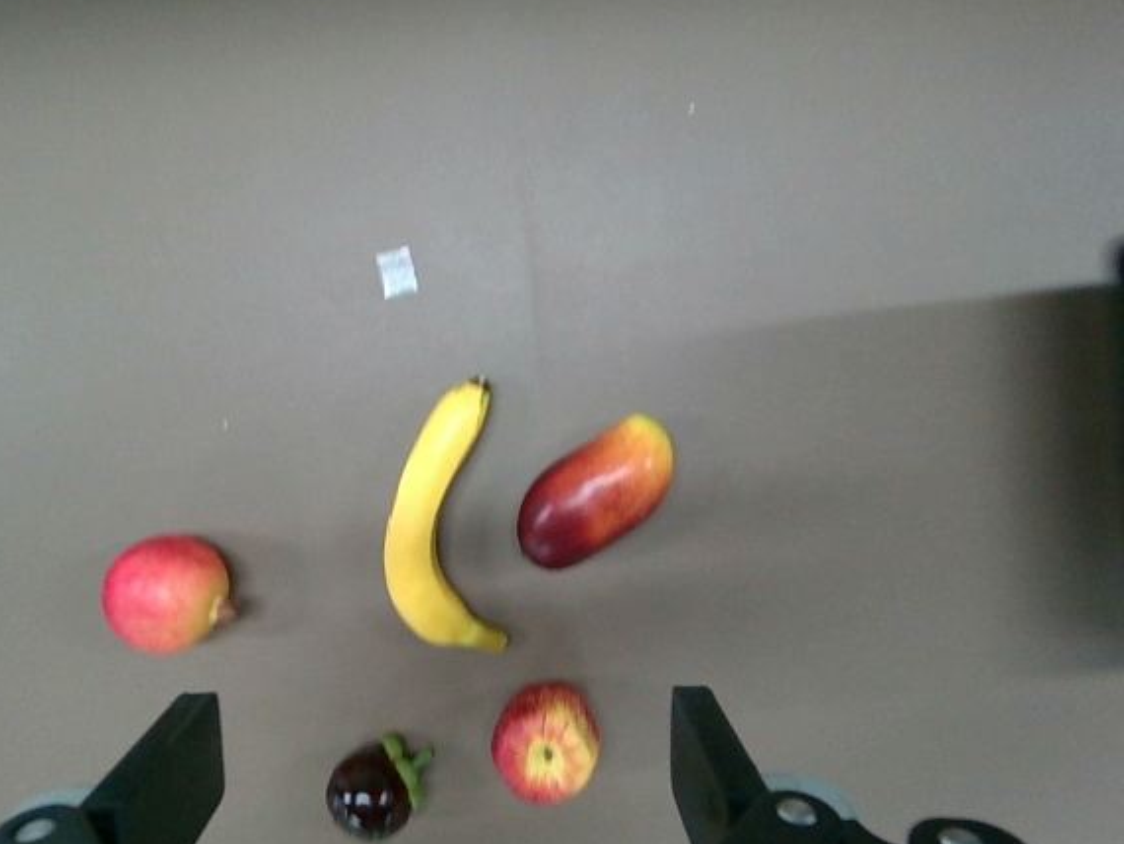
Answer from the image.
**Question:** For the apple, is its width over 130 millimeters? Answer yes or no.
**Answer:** no

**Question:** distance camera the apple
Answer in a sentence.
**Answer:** That's 489 millimeters.

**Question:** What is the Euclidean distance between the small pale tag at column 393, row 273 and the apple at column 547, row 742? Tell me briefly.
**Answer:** Close to 328 millimeters.

